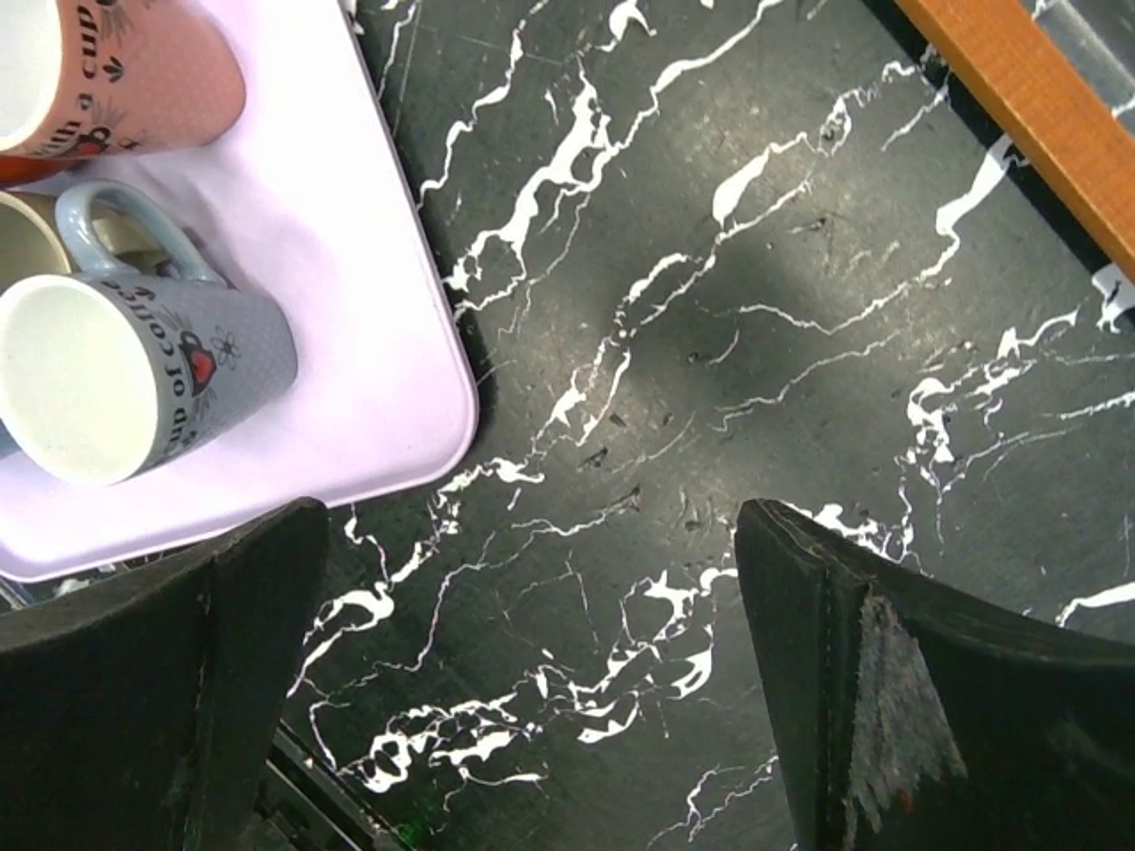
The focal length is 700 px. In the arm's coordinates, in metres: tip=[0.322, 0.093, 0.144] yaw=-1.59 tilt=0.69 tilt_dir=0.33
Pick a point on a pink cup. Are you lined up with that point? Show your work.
Pink cup: pixel (100, 75)
Spot straight below the gripper: (629, 401)
Gap right in the image ≈ -0.148 m
Gap up in the image ≈ 0.104 m
Image right, in the arm's axes = (cos(yaw), sin(yaw)) = (cos(-1.59), sin(-1.59)) = (-0.019, -1.000)
Image up, in the arm's axes = (-sin(yaw), cos(yaw)) = (1.000, -0.019)
Move = gap right × image right + gap up × image up = -0.148 × (-0.019, -1.000) + 0.104 × (1.000, -0.019) = (0.107, 0.146) m
Goal = tip + move = (0.322, 0.093) + (0.107, 0.146) = (0.429, 0.239) m
Distance to move = √(0.107² + 0.146²) = 0.181 m
Lined up (within 0.02 m)? 0.181 ≥ 0.02, so no
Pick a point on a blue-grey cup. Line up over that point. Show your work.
Blue-grey cup: pixel (128, 367)
Spot straight below the gripper: (629, 401)
Gap right in the image ≈ -0.143 m
Gap up in the image ≈ 0.019 m
Image right, in the arm's axes = (cos(yaw), sin(yaw)) = (cos(-1.59), sin(-1.59)) = (-0.019, -1.000)
Image up, in the arm's axes = (-sin(yaw), cos(yaw)) = (1.000, -0.019)
Move = gap right × image right + gap up × image up = -0.143 × (-0.019, -1.000) + 0.019 × (1.000, -0.019) = (0.022, 0.143) m
Goal = tip + move = (0.322, 0.093) + (0.022, 0.143) = (0.344, 0.236) m
Distance to move = √(0.022² + 0.143²) = 0.145 m
Lined up before the move (within 0.02 m)? 0.145 ≥ 0.02, so no
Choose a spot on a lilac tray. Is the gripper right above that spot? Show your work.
Lilac tray: pixel (297, 204)
Spot straight below the gripper: (629, 401)
Gap right in the image ≈ -0.137 m
Gap up in the image ≈ 0.074 m
Image right, in the arm's axes = (cos(yaw), sin(yaw)) = (cos(-1.59), sin(-1.59)) = (-0.019, -1.000)
Image up, in the arm's axes = (-sin(yaw), cos(yaw)) = (1.000, -0.019)
Move = gap right × image right + gap up × image up = -0.137 × (-0.019, -1.000) + 0.074 × (1.000, -0.019) = (0.077, 0.136) m
Goal = tip + move = (0.322, 0.093) + (0.077, 0.136) = (0.399, 0.229) m
Distance to move = √(0.077² + 0.136²) = 0.156 m
Lined up (within 0.02 m)? 0.156 ≥ 0.02, so no
